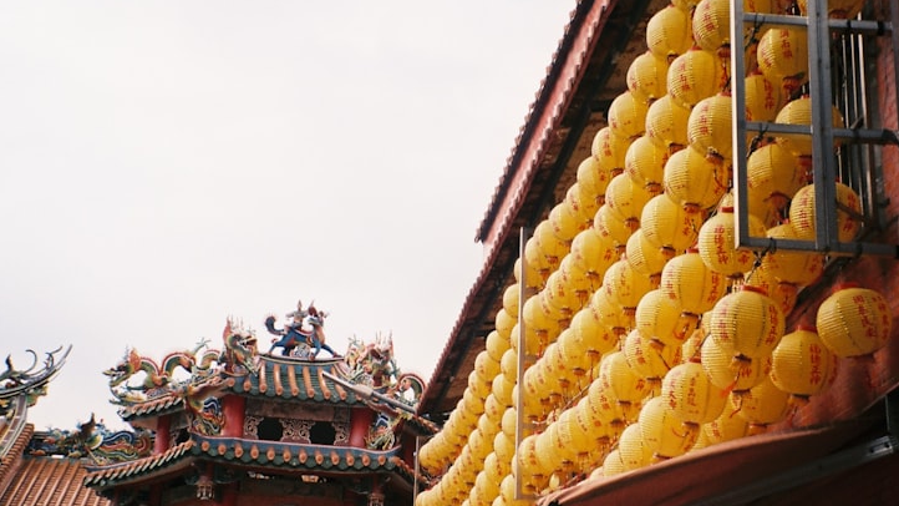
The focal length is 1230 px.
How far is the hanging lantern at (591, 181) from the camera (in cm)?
969.9
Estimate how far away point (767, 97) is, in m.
6.875
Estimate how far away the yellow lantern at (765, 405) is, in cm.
660.9
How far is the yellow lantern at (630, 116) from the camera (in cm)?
877.3
